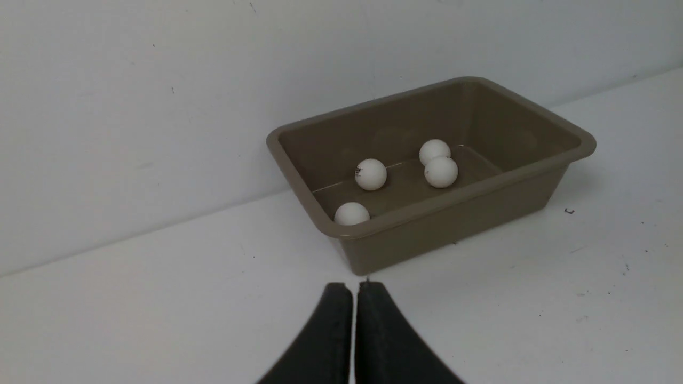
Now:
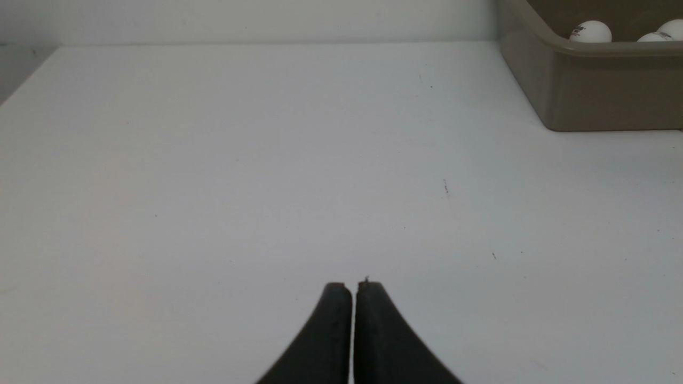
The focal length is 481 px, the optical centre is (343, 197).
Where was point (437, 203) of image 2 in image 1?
out of view
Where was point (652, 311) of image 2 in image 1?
out of view
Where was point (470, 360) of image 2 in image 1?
out of view
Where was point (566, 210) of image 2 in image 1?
hidden
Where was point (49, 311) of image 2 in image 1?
out of view
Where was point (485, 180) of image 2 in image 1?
hidden
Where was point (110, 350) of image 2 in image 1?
out of view
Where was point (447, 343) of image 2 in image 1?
out of view
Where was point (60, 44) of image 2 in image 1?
out of view
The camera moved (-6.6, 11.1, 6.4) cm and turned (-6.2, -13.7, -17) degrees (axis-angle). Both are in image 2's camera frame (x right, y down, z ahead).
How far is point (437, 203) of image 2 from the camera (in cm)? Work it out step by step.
In image 1: out of view, so can't triangulate
Depth: about 35.1 cm
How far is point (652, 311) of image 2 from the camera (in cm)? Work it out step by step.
In image 1: out of view, so can't triangulate
Depth: about 28.4 cm
